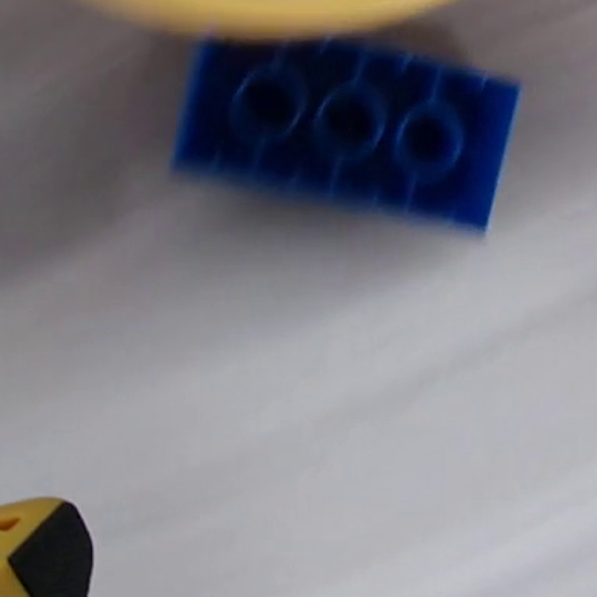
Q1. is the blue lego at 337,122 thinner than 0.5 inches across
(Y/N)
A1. N

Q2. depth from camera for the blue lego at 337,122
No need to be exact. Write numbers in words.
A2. Five inches

